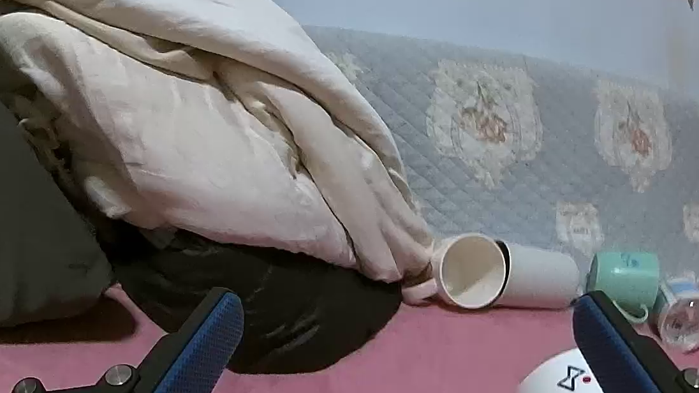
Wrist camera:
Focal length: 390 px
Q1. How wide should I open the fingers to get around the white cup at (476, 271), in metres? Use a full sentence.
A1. From the image, the width of the white cup at (476, 271) is estimated at 0.073 m.

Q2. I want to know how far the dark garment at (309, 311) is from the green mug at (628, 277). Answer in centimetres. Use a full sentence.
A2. distance from the dark garment at (309, 311) to the green mug at (628, 277) is roughly 39.5 cm

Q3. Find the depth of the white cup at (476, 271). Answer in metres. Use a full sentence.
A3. The white cup at (476, 271) appears at a camera distance of 0.429 m.

